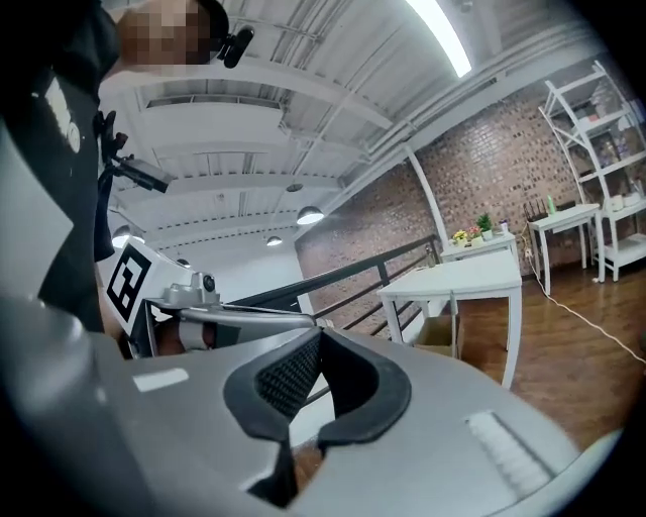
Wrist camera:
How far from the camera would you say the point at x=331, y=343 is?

0.092 meters

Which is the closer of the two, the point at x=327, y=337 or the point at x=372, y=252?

the point at x=327, y=337

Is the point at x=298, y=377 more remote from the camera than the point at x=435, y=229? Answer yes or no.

no

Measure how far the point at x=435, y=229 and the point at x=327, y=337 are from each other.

2.456 meters

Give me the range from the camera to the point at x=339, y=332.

0.097 meters

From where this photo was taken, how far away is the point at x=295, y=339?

0.087 meters

